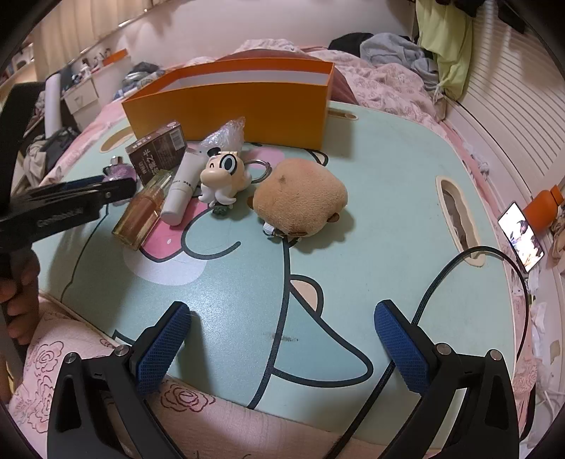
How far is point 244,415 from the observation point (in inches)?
2.99

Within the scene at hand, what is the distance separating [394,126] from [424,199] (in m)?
0.137

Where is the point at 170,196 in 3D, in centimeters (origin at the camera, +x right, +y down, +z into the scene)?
(-7.8, -3.0, 13.5)

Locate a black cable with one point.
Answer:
[441, 275]

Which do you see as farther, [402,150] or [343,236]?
[402,150]

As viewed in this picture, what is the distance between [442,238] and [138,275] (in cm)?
22.2

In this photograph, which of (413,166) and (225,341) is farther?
(413,166)

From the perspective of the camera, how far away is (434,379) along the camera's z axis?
0.049 meters

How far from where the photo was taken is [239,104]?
0.161 metres

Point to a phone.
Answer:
[522,236]

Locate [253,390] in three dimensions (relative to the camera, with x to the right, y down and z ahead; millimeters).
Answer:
(-15, 73, 87)

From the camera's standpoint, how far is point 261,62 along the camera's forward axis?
0.214 m

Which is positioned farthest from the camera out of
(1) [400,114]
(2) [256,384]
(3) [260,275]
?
(1) [400,114]

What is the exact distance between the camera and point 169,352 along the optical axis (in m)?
0.079

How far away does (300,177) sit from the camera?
12.4cm

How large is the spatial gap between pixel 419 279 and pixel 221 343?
0.409ft

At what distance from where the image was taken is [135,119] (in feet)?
0.602

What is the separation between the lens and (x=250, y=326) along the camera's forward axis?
0.107 meters

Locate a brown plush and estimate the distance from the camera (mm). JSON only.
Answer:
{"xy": [300, 197], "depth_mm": 120}

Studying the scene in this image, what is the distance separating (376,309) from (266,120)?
17.0 cm
